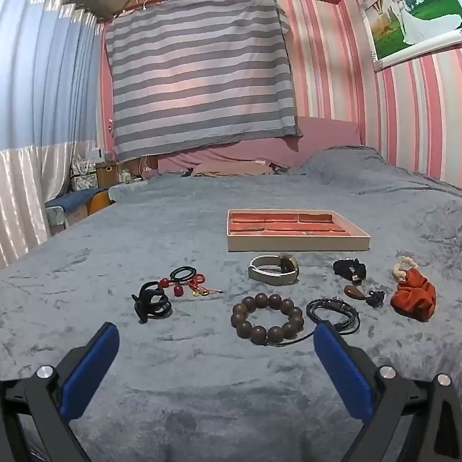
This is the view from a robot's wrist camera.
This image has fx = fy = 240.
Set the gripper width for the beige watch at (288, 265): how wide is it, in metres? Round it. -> 0.08
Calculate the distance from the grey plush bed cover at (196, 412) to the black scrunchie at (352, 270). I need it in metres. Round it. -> 0.36
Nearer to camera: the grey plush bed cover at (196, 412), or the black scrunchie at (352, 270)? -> grey plush bed cover
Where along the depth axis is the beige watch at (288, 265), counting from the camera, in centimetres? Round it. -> 38
